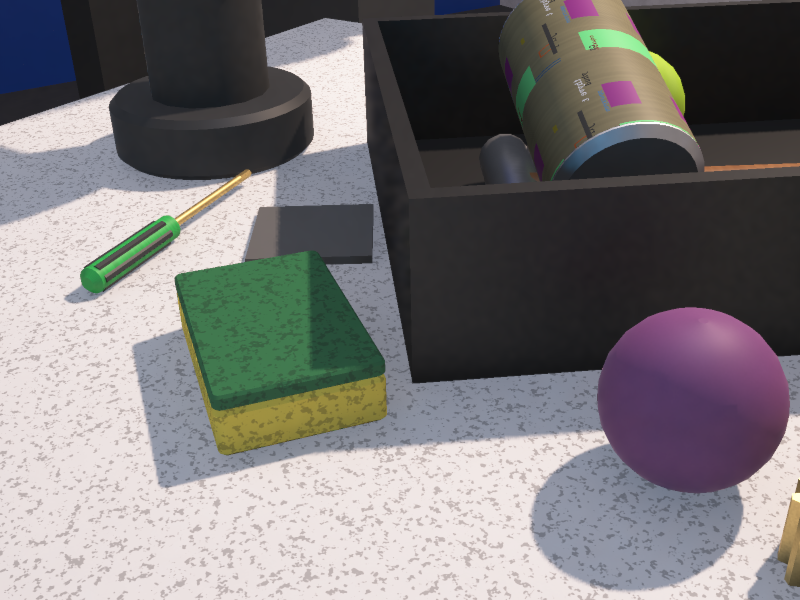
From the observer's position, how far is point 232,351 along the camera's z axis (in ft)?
1.065

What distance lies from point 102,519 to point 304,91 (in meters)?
0.329

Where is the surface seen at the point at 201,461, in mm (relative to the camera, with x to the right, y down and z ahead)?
(-67, 54, 313)

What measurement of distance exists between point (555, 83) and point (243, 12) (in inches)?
7.97

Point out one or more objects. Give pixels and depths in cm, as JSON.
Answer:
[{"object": "tile", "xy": [314, 231], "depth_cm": 45.6}, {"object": "ball", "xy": [693, 400], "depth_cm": 26.2}]

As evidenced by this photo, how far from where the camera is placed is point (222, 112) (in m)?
0.521

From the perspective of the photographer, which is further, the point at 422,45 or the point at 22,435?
the point at 422,45

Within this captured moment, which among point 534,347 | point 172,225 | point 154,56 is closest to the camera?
point 534,347

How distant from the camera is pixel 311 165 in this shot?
543 millimetres

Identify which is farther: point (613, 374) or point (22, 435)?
point (22, 435)

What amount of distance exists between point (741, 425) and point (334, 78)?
0.498 m

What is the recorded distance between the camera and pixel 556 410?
33.3 cm

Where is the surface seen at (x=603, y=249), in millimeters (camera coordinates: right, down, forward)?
(72, -18, 329)

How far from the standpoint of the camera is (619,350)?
28.4cm

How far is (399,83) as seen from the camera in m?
0.549

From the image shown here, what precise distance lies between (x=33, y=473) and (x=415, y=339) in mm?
138

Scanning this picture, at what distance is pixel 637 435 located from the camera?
0.893 feet

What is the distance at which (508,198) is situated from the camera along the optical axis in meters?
0.316
